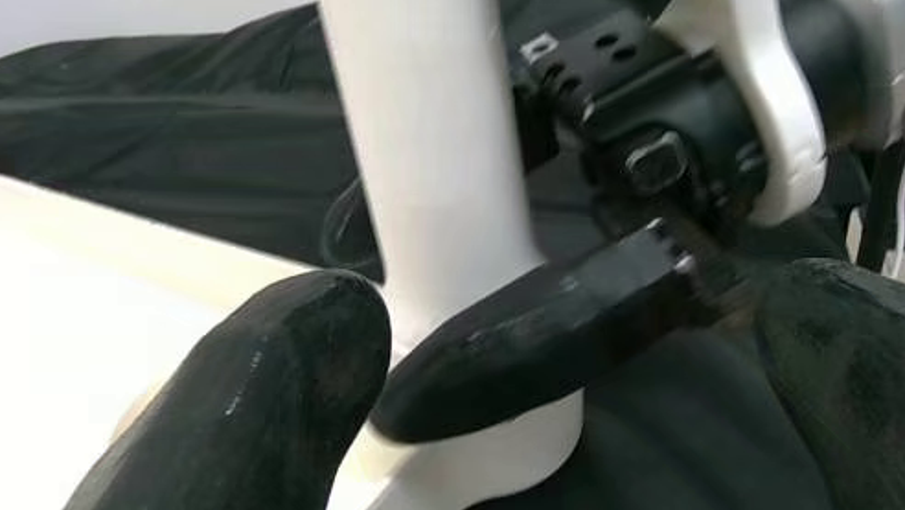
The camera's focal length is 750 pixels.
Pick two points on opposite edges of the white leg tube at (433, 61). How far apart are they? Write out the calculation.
Real size ~ 3.7 cm
Opposite edges: (339, 77), (500, 51)
Size in pixels = sqrt((500 - 339)**2 + (77 - 51)**2) = 163 px
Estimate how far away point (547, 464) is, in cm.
21.6
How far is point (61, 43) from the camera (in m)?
0.607
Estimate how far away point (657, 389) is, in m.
0.242
